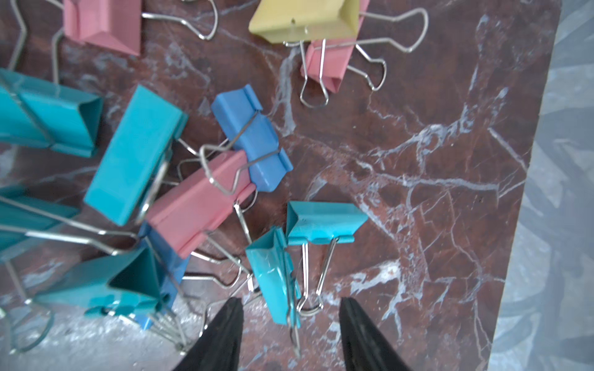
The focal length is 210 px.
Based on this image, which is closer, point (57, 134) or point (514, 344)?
point (57, 134)

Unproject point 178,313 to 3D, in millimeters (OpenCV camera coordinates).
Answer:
(-68, 71, 126)

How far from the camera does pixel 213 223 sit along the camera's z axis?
107mm

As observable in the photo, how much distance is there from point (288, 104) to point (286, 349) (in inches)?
6.40

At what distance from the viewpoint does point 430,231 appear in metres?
0.187

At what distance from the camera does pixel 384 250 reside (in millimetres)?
172

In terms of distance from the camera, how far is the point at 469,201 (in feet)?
0.652

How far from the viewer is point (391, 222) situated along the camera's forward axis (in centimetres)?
17.1

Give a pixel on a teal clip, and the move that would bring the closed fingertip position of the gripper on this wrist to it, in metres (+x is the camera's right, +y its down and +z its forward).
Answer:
[273, 276], offset (-0.010, -0.004, 0.022)

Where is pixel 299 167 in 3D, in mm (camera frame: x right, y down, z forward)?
(6, -12, 138)

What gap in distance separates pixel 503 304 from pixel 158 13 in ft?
1.575

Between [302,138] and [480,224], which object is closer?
[302,138]

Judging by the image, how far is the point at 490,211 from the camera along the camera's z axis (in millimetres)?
212

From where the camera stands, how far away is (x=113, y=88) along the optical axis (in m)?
0.101

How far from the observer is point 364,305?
6.88 inches

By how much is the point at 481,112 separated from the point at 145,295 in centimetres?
27.3

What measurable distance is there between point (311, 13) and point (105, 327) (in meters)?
0.182

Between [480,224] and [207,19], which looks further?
[480,224]
